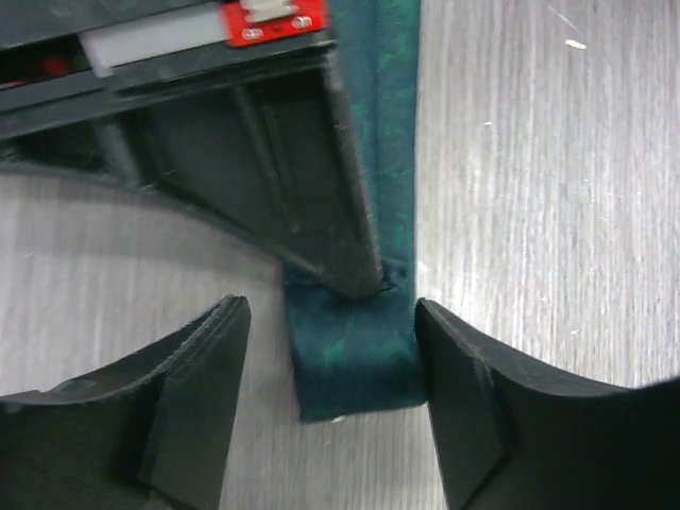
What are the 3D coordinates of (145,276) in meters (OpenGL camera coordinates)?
(-0.074, -0.007, -0.157)

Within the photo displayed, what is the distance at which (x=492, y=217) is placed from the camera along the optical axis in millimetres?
170

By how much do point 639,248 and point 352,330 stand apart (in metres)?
0.13

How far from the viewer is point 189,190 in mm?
115

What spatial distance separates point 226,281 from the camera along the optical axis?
159mm

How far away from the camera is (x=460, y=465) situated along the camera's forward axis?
9.9 cm

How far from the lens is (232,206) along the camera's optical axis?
11.8 centimetres

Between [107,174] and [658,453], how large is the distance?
0.12m

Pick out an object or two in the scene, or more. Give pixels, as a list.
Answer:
- tie (356, 361)

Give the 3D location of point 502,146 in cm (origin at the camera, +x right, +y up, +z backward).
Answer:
(6.7, 4.6, -17.3)

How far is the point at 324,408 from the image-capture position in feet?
0.48

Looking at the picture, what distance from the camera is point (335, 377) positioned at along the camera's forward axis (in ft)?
0.47

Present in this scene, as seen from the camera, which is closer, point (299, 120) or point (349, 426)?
point (299, 120)

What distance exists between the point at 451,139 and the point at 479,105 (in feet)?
0.07

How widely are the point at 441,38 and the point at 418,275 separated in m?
0.10

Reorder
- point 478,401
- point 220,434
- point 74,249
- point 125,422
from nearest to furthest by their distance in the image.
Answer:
point 125,422 < point 478,401 < point 220,434 < point 74,249

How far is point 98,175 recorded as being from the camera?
4.08 inches
